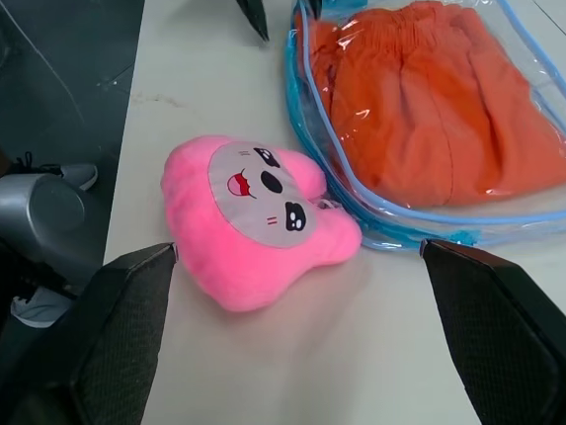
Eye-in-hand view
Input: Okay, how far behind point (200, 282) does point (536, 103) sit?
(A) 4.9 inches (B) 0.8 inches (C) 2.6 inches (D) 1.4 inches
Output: A
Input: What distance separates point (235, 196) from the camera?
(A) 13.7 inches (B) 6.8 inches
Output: B
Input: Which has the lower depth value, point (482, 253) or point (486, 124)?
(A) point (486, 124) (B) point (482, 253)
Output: B
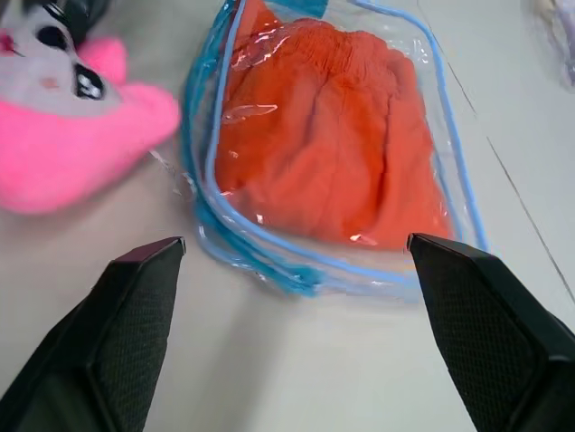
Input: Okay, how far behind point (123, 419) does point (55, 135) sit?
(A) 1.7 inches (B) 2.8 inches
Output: B
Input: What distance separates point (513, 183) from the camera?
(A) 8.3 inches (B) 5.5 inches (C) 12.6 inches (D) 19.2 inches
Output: C
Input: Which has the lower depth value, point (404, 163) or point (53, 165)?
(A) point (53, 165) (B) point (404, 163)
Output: A
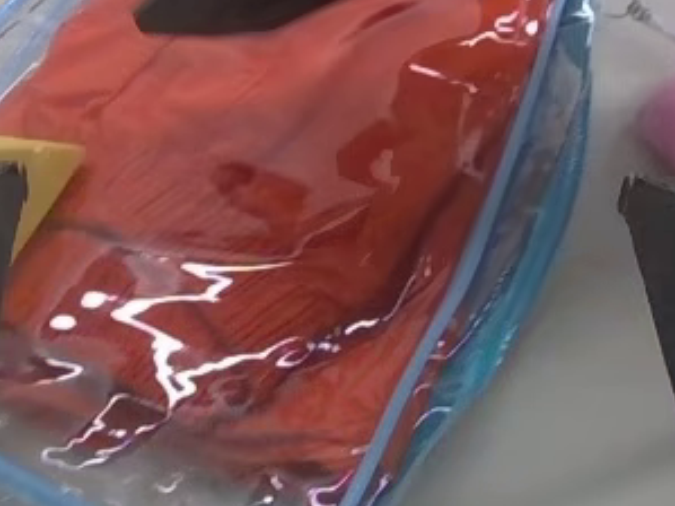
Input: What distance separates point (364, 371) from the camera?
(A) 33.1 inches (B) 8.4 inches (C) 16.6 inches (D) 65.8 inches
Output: B
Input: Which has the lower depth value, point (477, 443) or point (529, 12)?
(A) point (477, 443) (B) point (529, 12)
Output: A
